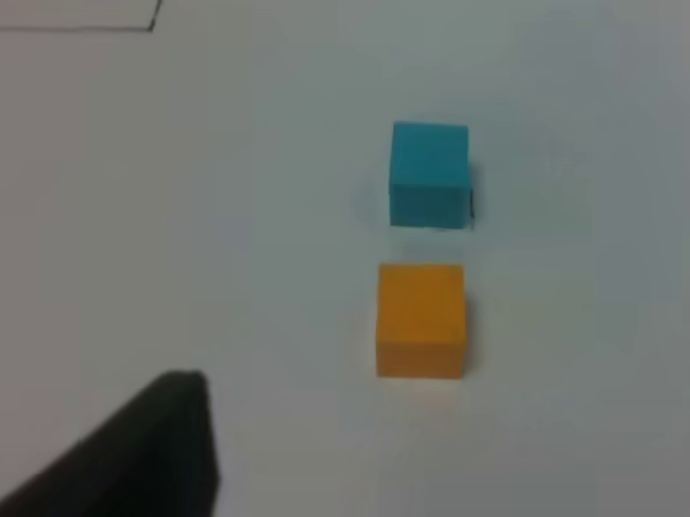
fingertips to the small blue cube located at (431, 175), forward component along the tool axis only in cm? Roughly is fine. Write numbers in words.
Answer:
Twenty-nine centimetres
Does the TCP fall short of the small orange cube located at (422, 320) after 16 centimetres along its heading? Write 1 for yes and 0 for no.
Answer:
1
